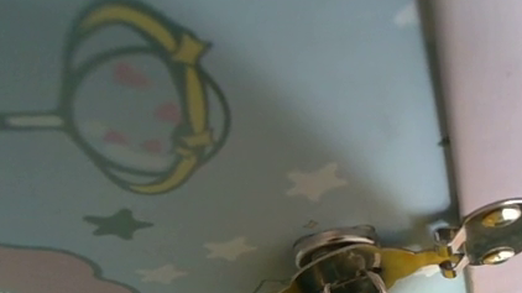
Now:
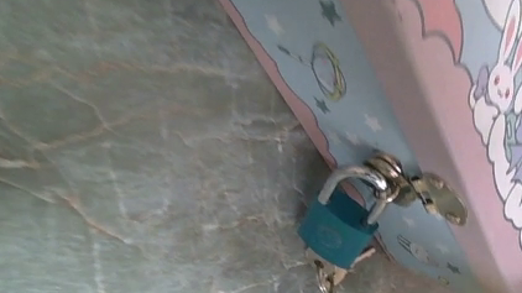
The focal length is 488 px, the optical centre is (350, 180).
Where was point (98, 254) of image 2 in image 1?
out of view
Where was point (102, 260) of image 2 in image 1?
out of view
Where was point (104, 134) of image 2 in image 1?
out of view
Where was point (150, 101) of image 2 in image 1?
out of view
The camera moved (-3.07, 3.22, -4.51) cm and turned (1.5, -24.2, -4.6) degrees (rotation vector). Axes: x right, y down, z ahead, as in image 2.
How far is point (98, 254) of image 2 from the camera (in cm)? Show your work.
Match in image 1: out of view, so can't triangulate
Depth ≈ 14.2 cm
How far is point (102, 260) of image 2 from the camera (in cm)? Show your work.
Match in image 1: out of view, so can't triangulate
Depth ≈ 14.3 cm
